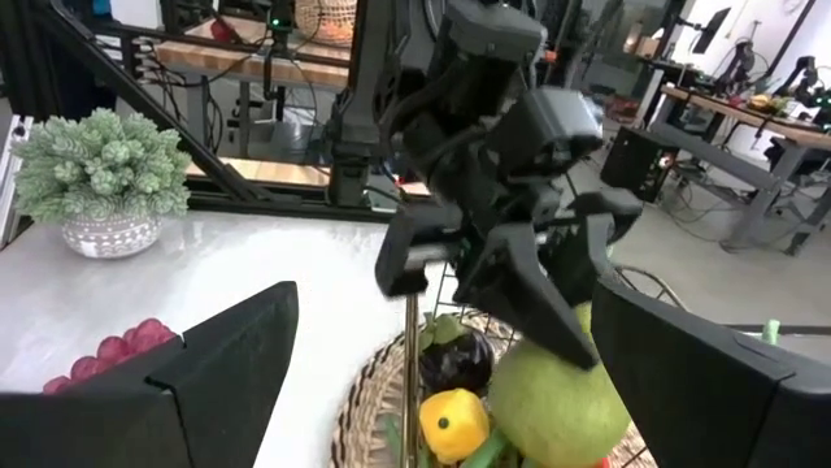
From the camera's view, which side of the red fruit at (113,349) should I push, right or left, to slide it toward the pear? Left.
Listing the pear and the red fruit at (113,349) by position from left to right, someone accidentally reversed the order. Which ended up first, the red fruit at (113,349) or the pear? The pear.
